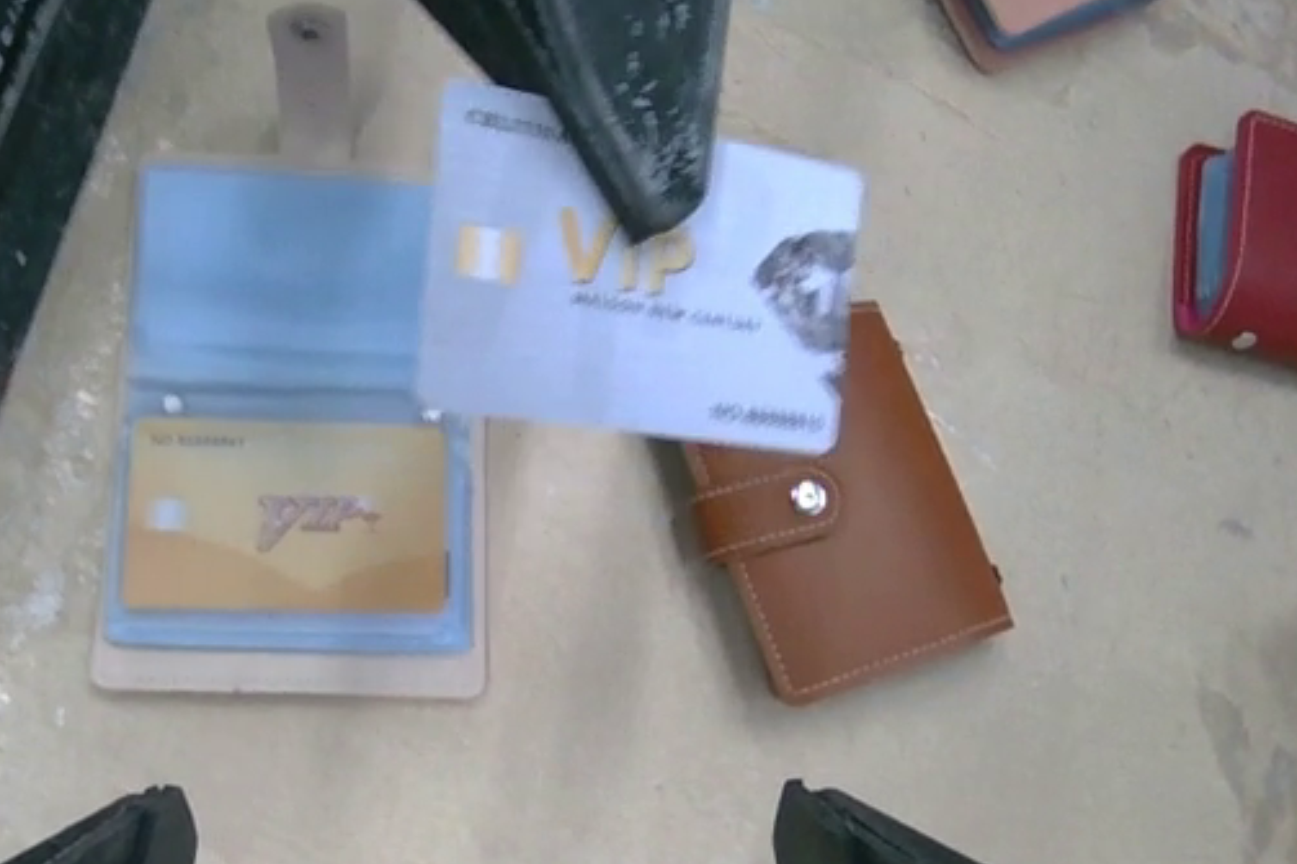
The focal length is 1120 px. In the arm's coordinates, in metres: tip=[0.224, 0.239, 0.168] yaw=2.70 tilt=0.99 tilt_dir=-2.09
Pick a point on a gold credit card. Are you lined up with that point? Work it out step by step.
Gold credit card: at (284, 517)
Where the gripper would land if lowered vertically: (419, 767)
Offset right in the image: about -0.038 m
Offset up in the image: about 0.067 m
Image right, in the arm's axes = (cos(yaw), sin(yaw)) = (cos(2.70), sin(2.70)) = (-0.904, 0.427)
Image up, in the arm's axes = (-sin(yaw), cos(yaw)) = (-0.427, -0.904)
Move = offset right * image right + offset up * image up = -0.038 * (-0.904, 0.427) + 0.067 * (-0.427, -0.904) = (0.006, -0.077) m
Goal = tip + move = (0.224, 0.239) + (0.006, -0.077) = (0.230, 0.162) m
Distance to move = sqrt(0.006^2 + (-0.077)^2) = 0.077 m
Lined up (within 0.02 m)? 0.077 >= 0.02, so no
